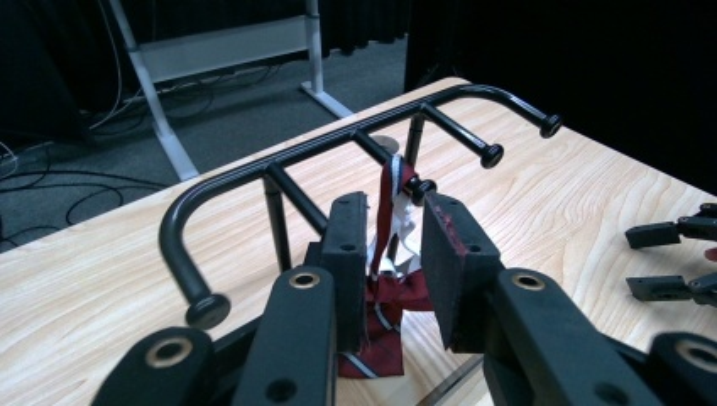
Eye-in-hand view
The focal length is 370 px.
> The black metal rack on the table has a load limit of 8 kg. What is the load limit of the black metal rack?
The rack's load limit is 8 kg.
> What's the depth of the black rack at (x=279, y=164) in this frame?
15.2 cm
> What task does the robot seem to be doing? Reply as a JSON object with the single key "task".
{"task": "hanging a fabric item on a rack or taking it off"}
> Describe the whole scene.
A dark gripper reaches over a light wood-grain tabletop towards a black metal rack with several knobbed prongs, where a dark red and white piece of fabric hangs. Part of another dark gripper shows at the right edge. Behind the table are a carpeted floor with cables, the legs of another piece of furniture and dark curtains.
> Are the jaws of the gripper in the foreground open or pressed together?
The jaws are open, with a gap between them.
